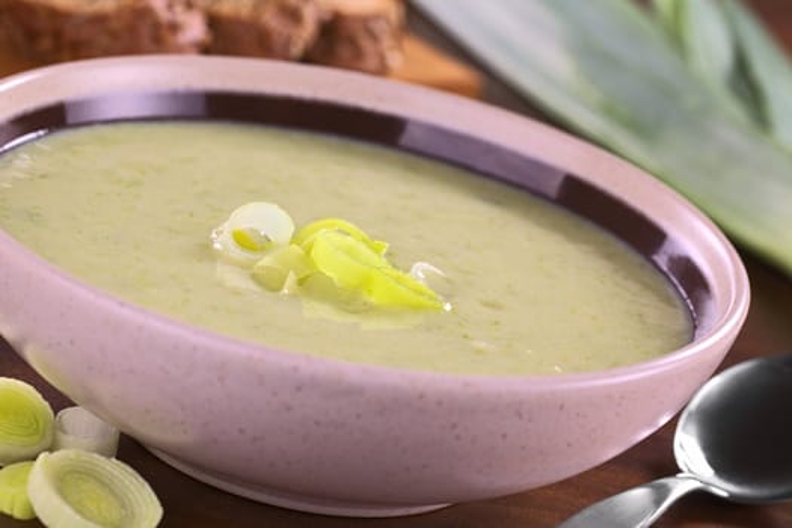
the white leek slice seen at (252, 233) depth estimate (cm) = 49.5
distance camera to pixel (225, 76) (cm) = 57.3
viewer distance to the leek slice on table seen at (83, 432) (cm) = 48.2
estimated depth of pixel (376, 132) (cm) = 58.4
